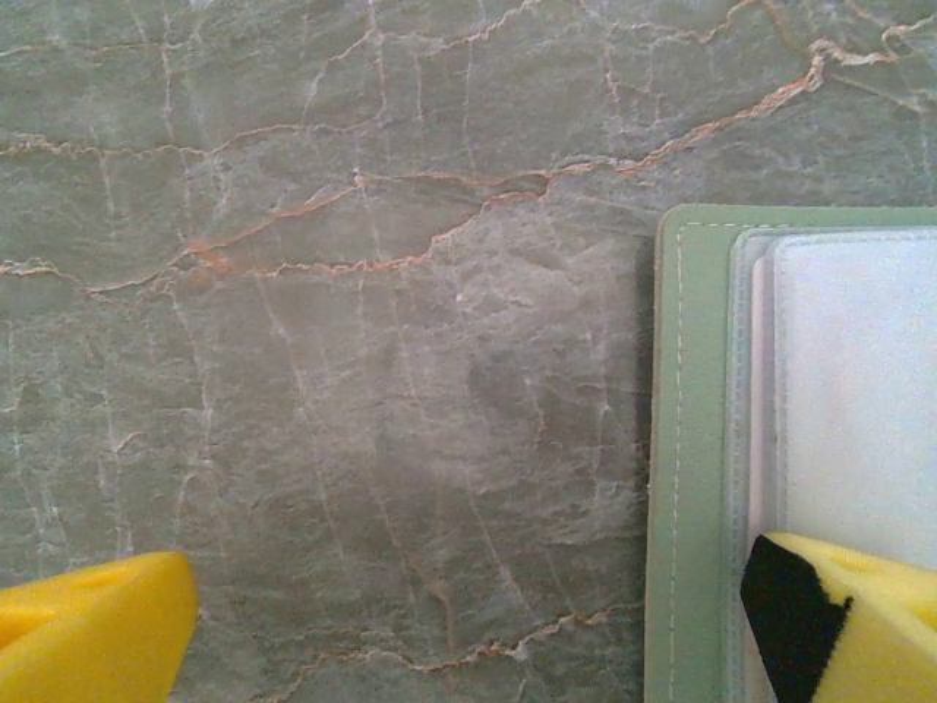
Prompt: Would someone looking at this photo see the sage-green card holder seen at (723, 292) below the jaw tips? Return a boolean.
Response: False

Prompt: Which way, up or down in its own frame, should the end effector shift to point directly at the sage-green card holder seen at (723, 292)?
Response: Up

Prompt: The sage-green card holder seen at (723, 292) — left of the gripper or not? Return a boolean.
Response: False

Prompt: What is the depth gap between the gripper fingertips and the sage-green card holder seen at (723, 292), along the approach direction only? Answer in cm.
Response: 3.0 cm

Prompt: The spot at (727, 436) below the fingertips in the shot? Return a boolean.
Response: False

